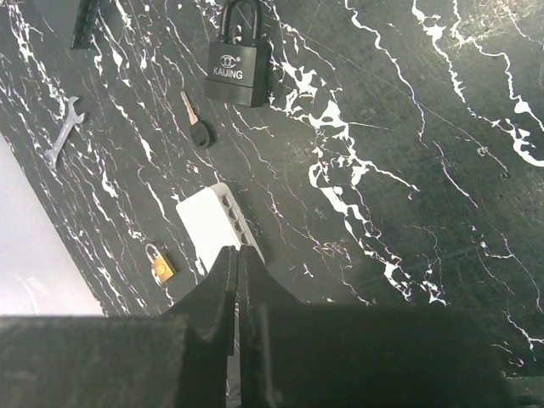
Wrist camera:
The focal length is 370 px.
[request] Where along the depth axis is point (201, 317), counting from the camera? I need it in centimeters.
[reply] 7.7cm
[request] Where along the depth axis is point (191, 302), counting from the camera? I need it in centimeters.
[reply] 8.7cm
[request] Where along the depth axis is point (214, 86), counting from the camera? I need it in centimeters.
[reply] 31.7cm
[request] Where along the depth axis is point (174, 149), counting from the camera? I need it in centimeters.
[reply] 41.6cm
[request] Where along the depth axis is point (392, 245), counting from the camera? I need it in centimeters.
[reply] 30.5cm
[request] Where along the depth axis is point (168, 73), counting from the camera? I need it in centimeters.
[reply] 38.3cm
